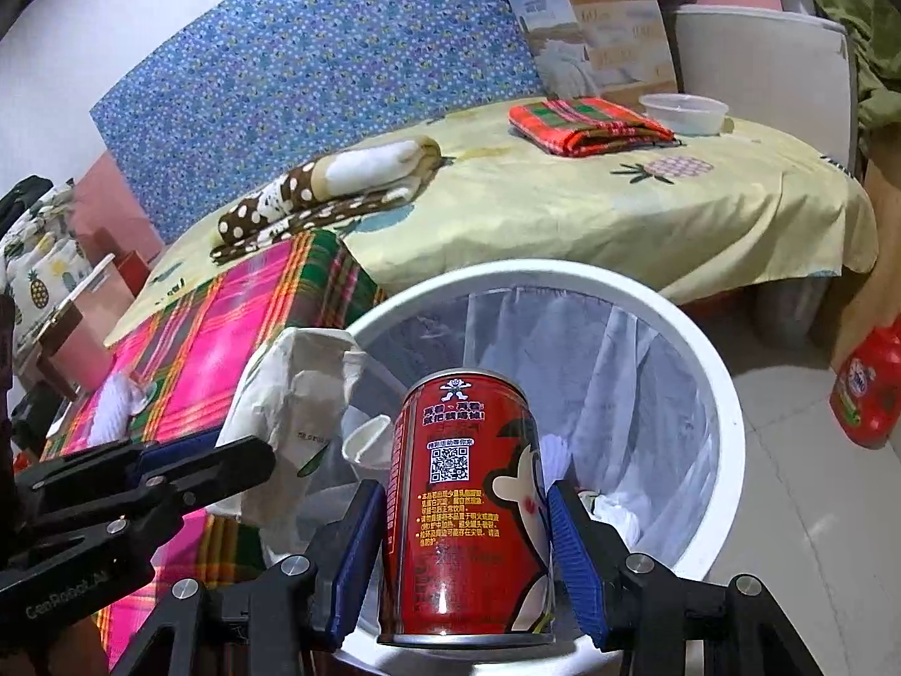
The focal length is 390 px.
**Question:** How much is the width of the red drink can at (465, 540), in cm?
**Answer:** 4.5 cm

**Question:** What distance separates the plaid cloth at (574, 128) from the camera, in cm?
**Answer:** 57.1 cm

